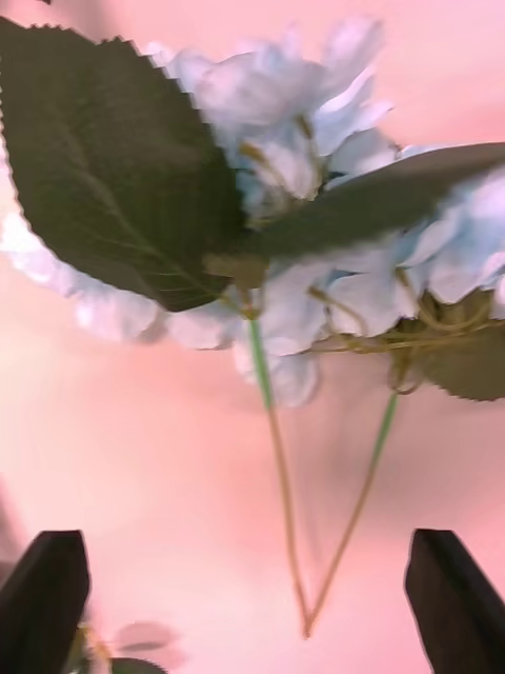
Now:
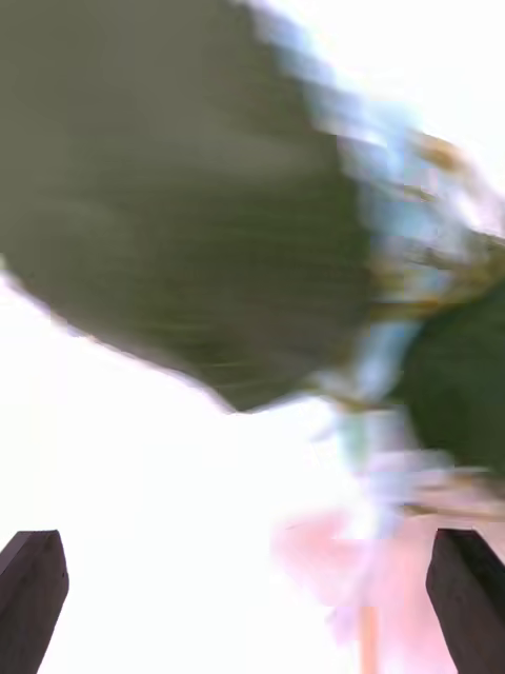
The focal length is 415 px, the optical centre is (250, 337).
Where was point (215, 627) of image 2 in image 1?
[137, 425]
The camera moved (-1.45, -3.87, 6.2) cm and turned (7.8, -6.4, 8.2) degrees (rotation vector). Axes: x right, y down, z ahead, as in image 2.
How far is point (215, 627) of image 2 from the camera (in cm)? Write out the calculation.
In image 1: (137, 425)
Lens distortion: small
With the camera's turn undone = (137, 425) rotated by (-7.8, 6.4, -8.2) degrees = (200, 496)
Shift in y = 496 - 627 = -131 px
Pixels from centre = 496 - 337 = 159 px
Depth = (focal length × move down - pixels from centre × move ahead) / shift = (415 × (-3.87) - 159 × 6.2) / (-131) = (-1606.05 - 985.8) / (-131) = -2591.85 / (-131) = 19.8 cm
